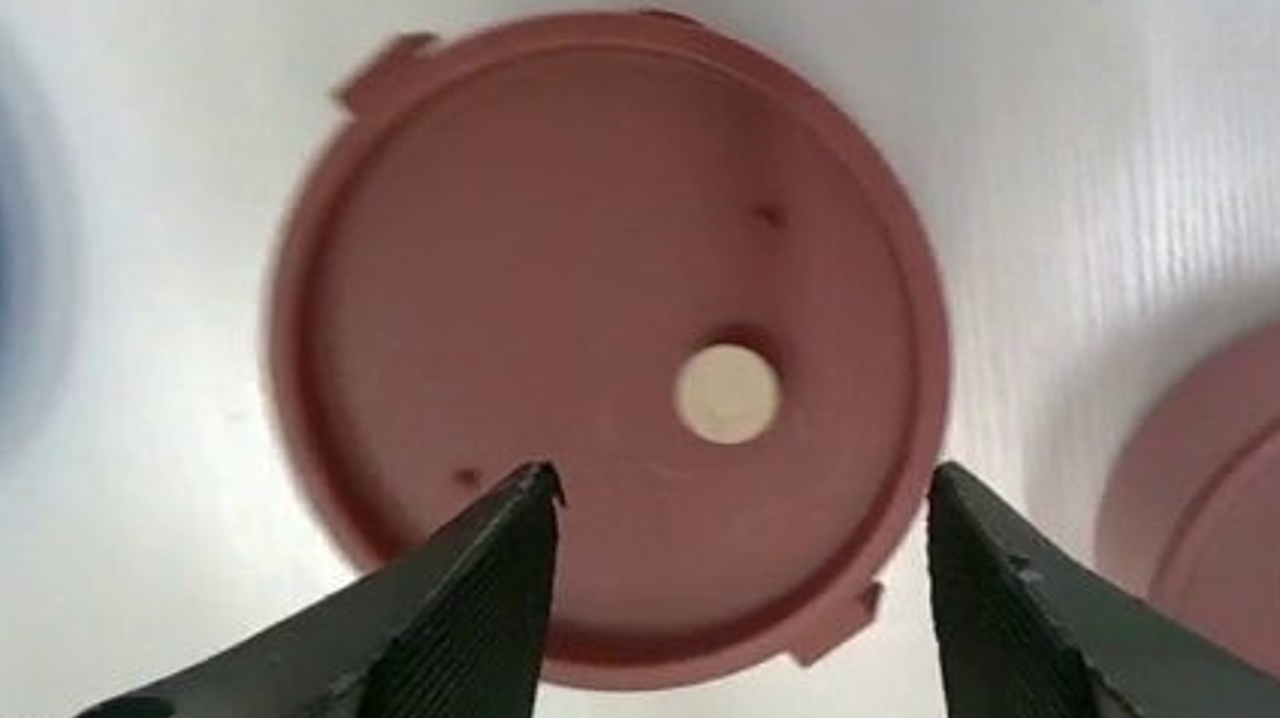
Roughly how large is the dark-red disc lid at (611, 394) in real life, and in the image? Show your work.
Real span ~ 14.6 cm
Endpoints: (611, 13), (611, 686)
Span in pixels = 686 - 13 = 673 px
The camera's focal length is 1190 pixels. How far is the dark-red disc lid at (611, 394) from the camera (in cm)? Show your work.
Depth = focal length * real span / span in pixels = 1190 * 14.6 / 673 = 25.8 cm
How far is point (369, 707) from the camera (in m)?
0.077
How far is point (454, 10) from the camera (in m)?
0.335
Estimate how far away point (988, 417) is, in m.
0.342
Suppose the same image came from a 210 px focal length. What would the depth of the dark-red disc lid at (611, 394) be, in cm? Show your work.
Depth = focal length * real span / span in pixels = 210 * 14.6 / 673 = 4.6 cm
